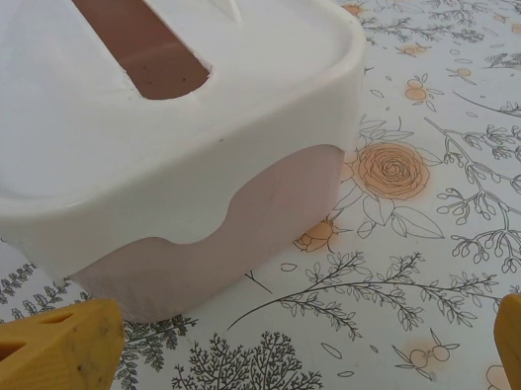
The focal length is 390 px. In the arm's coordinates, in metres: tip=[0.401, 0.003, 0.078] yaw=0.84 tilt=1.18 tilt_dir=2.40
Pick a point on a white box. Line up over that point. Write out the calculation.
White box: at (167, 114)
Where the gripper would land: (306, 386)
Error right in the picture ~ -0.040 m
Error up in the picture ~ 0.051 m
Picture right, in the arm's axes = (cos(yaw), sin(yaw)) = (cos(0.84), sin(0.84)) = (0.667, 0.745)
Picture up, in the arm's axes = (-sin(yaw), cos(yaw)) = (-0.745, 0.667)
Move = error right * picture right + error up * picture up = -0.040 * (0.667, 0.745) + 0.051 * (-0.745, 0.667) = (-0.065, 0.004) m
New position = tip + move = (0.401, 0.003) + (-0.065, 0.004) = (0.336, 0.007) m
Distance to move = sqrt((-0.065)**2 + 0.004**2) = 0.065 m
Lined up already (within 0.02 m)? 0.065 >= 0.02, so no
